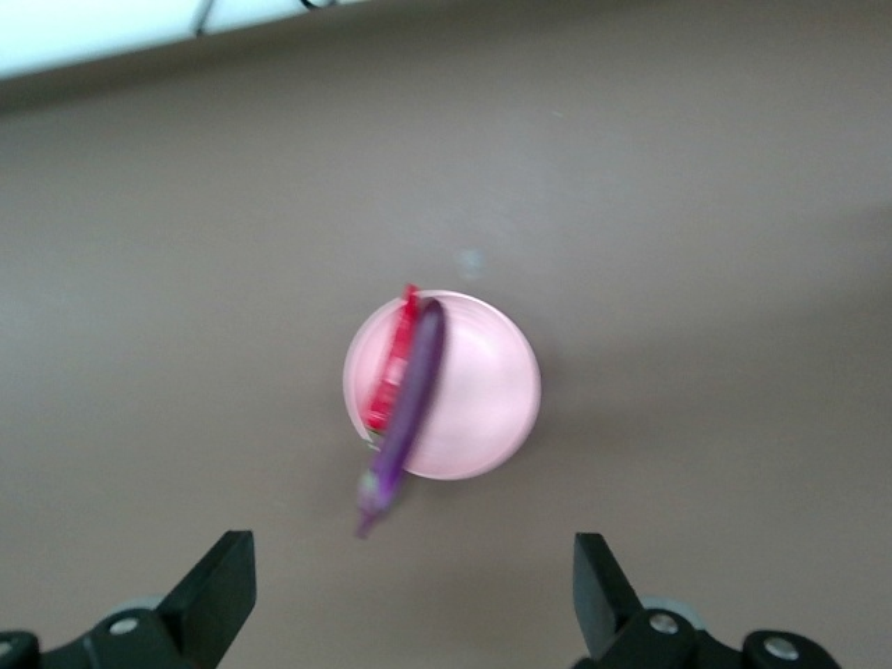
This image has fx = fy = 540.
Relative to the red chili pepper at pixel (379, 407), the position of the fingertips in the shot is lower.
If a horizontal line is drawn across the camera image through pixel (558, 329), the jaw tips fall below it.
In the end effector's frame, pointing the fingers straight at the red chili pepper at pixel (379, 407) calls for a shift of 2.5 in left and 1.7 in down.
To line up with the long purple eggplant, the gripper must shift left.
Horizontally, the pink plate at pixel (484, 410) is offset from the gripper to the right.
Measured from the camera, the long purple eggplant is 20.9 in away.
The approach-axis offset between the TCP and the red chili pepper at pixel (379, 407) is 15.5 in.
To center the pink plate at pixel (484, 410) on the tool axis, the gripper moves 1.8 in right and 1.9 in down.
